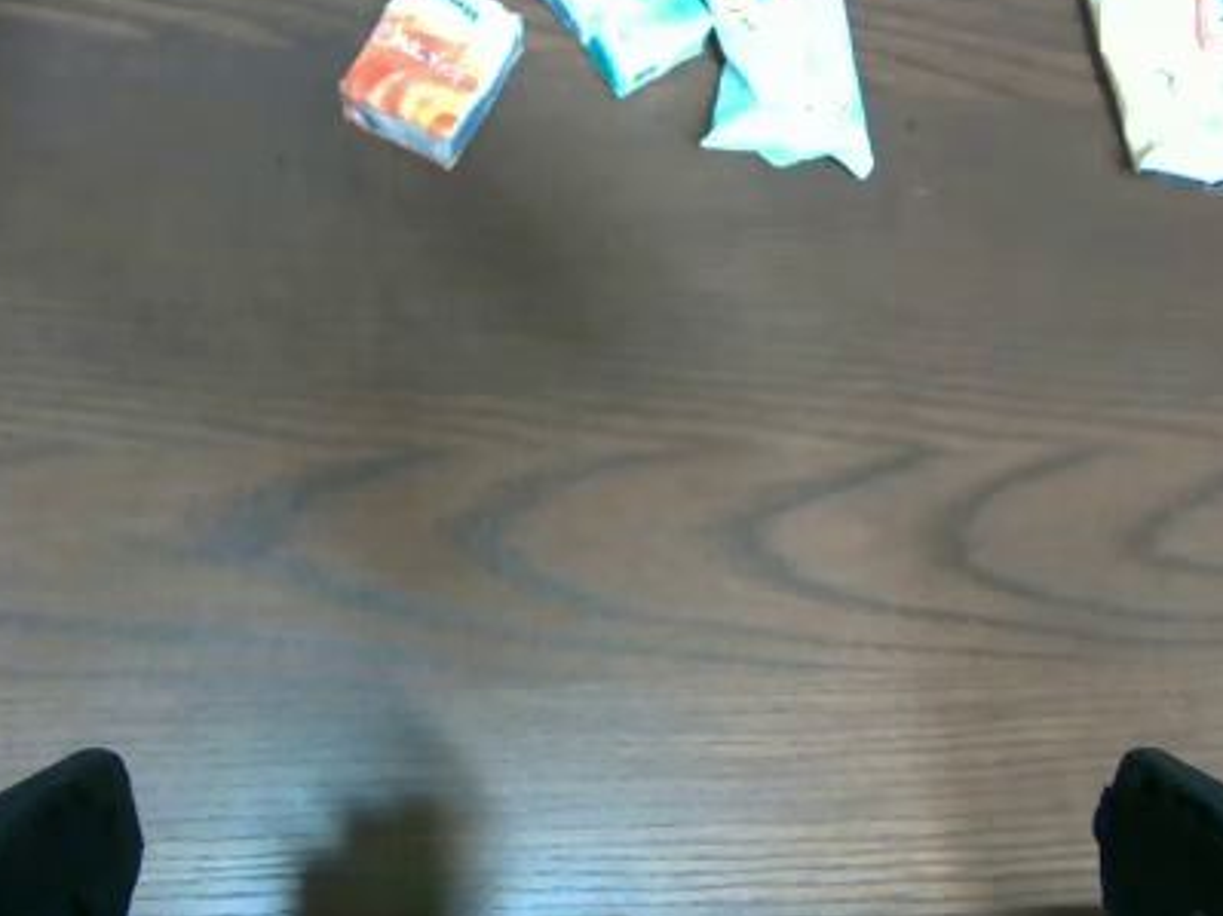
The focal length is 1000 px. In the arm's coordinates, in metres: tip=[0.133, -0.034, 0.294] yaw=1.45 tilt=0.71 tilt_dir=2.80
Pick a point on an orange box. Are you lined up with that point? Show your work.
Orange box: at (449, 41)
Where the gripper would land if lowered vertically: (451, 725)
Gap right in the image: about -0.016 m
Gap up in the image: about 0.281 m
Image right, in the arm's axes = (cos(yaw), sin(yaw)) = (cos(1.45), sin(1.45)) = (0.121, 0.993)
Image up, in the arm's axes = (-sin(yaw), cos(yaw)) = (-0.993, 0.121)
Move = gap right * image right + gap up * image up = -0.016 * (0.121, 0.993) + 0.281 * (-0.993, 0.121) = (-0.281, 0.018) m
Goal = tip + move = (0.133, -0.034) + (-0.281, 0.018) = (-0.148, -0.016) m
Distance to move = sqrt((-0.281)^2 + 0.018^2) = 0.282 m
Lined up (within 0.02 m)? 0.282 >= 0.02, so no
